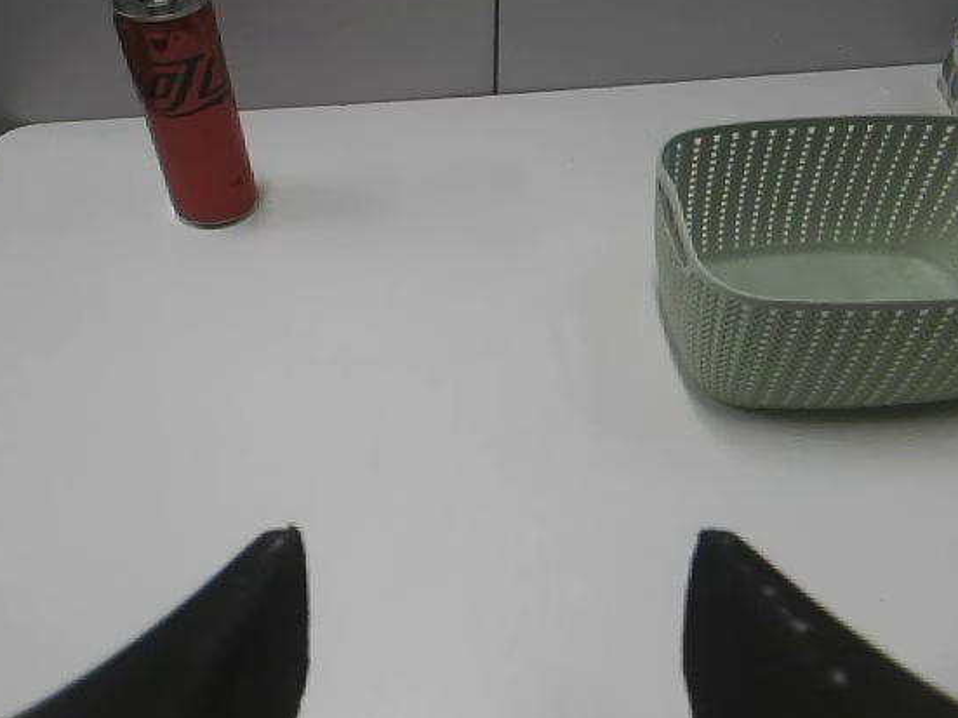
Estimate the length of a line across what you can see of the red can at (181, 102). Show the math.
True size ~ 5.0 cm
Edge pixels: (147, 113), (230, 88)
Apparent size = sqrt((230 - 147)**2 + (113 - 88)**2) = 87 px
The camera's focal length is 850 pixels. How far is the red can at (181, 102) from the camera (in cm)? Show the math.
Distance from the camera = focal length * true size / apparent size = 850 * 5.0 / 87 = 48.9 cm
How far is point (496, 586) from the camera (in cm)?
39.0
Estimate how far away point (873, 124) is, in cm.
49.1
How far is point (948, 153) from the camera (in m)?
0.49
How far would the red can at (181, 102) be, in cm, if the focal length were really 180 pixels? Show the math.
Distance from the camera = focal length * true size / apparent size = 180 * 5.0 / 87 = 10.3 cm
